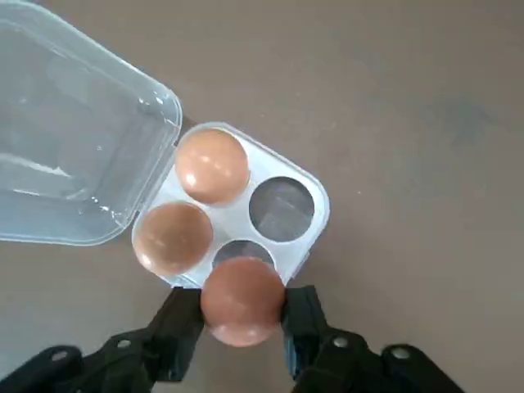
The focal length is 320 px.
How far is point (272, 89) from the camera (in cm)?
22.1
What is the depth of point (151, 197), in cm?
19.9
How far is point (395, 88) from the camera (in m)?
0.216
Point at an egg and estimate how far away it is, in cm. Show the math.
Pixel: (241, 300)
Edges: (242, 256), (242, 346)
Apparent span = 346 − 256 = 90 px
Real span ≈ 3.5 cm
Distance = focal length × real span / apparent span = 320 × 3.5 / 90 = 12.4 cm
